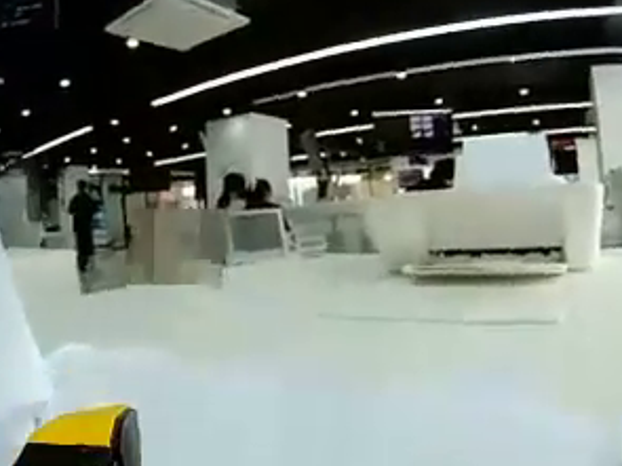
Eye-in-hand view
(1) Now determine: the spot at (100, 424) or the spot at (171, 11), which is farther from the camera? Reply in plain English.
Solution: Of the spot at (100, 424) and the spot at (171, 11), the camera is farther from the spot at (171, 11).
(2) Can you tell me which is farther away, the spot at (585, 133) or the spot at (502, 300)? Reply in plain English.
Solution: Of the pair the spot at (585, 133) and the spot at (502, 300), the one farther out is the spot at (585, 133).
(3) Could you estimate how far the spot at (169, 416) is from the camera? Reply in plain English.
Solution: From where the picture was taken, the spot at (169, 416) is about 10.5in away.
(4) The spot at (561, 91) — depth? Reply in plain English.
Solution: The estimated depth of the spot at (561, 91) from the camera is 193.7in.
